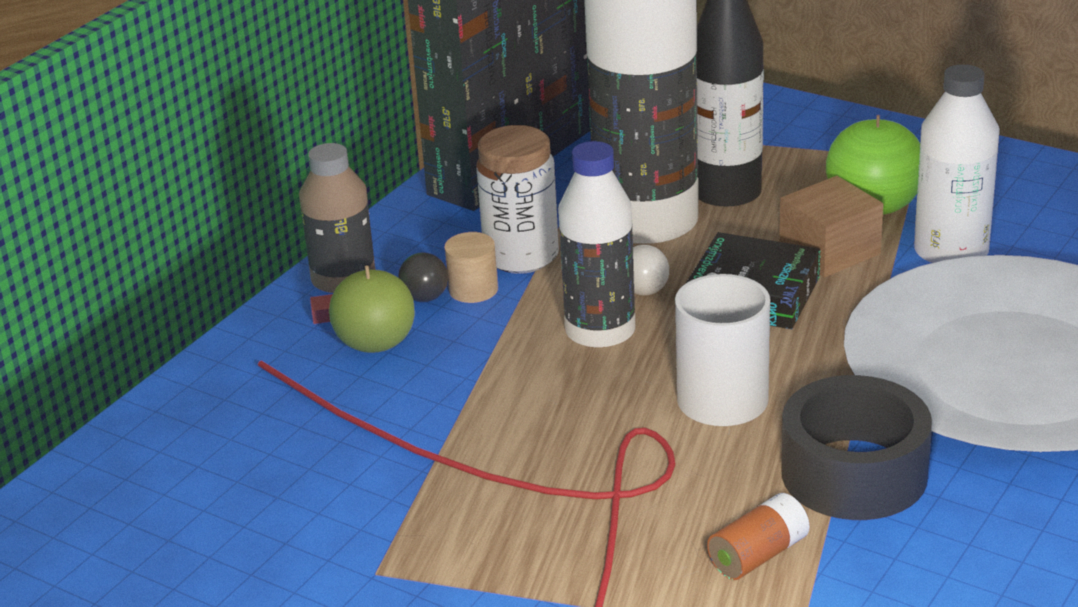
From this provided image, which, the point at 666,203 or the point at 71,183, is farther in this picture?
the point at 71,183

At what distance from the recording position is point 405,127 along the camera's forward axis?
212.0 cm

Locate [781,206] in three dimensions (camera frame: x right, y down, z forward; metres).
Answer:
(0.196, -0.078, 1.565)

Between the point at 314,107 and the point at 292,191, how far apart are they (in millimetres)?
88

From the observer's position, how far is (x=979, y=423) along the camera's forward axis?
1.367 metres

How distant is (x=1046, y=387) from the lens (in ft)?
4.606

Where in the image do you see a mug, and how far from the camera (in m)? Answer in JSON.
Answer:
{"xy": [722, 352], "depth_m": 1.356}

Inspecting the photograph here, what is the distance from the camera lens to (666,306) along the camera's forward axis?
1525mm

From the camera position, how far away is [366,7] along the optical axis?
200.2cm

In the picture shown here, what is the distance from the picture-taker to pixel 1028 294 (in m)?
1.497

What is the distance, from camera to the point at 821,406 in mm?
1346

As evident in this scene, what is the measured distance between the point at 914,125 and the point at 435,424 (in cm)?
59.1

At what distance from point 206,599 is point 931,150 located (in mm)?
656

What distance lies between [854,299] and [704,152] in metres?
0.197

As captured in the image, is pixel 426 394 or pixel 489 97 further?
pixel 489 97

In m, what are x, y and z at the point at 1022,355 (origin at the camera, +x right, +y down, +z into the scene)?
(0.359, 0.039, 1.439)

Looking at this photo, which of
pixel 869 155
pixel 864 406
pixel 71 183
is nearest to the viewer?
pixel 864 406

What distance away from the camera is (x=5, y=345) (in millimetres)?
1679
